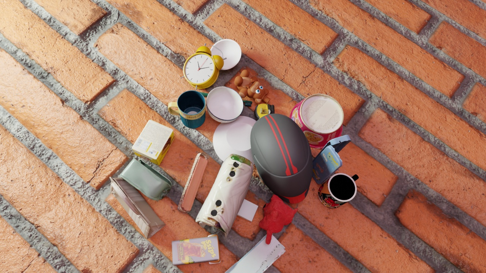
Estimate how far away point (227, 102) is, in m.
1.064
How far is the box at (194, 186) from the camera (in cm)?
102.4
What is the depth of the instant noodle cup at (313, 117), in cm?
110.3
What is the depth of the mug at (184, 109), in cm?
106.4
